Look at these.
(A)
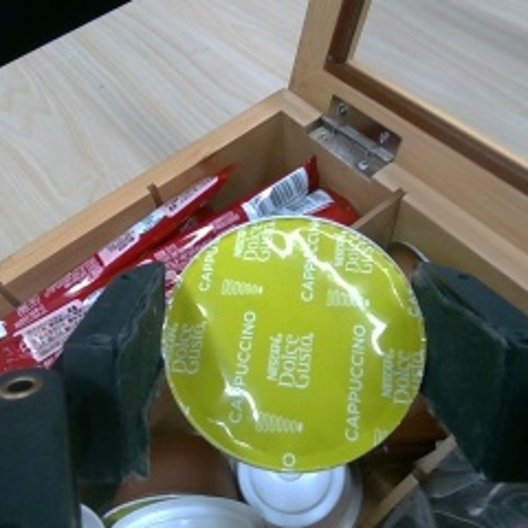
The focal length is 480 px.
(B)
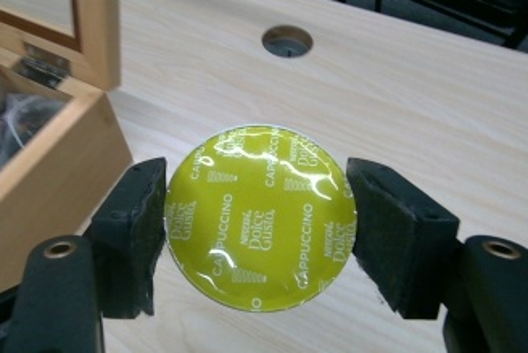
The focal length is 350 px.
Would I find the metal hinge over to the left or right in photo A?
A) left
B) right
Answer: B
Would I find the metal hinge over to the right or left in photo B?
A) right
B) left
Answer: B
